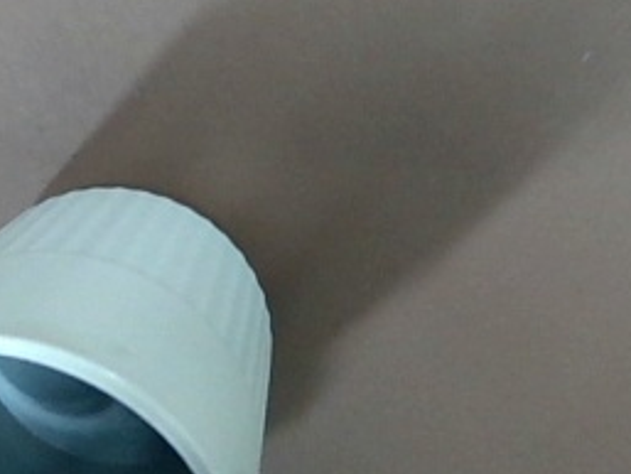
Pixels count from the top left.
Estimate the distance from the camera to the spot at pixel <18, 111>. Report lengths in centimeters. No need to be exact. Around 23 cm.
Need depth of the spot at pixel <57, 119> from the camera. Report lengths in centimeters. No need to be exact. 23 cm, roughly.
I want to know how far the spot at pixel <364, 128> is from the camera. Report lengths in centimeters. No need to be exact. The spot at pixel <364, 128> sits about 23 cm away.
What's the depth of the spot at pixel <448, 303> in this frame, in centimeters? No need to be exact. That's 24 cm.
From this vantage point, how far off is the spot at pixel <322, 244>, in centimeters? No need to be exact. It's roughly 24 cm from the lens.
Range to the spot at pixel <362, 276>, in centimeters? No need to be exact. I'd say 24 cm.
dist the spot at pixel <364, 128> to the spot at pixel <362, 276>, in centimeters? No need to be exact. Somewhere around 4 cm.
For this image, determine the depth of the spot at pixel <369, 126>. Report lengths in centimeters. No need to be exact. 22 cm from the camera.
